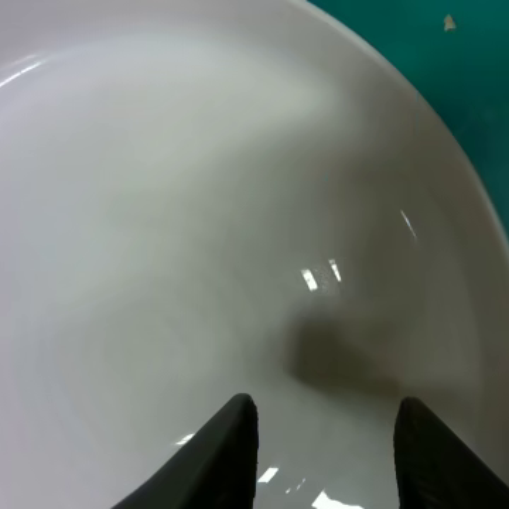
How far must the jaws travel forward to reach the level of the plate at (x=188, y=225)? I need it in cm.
around 4.1 cm
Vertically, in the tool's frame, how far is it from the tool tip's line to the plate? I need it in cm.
2.7 cm up
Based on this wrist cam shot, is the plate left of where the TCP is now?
yes
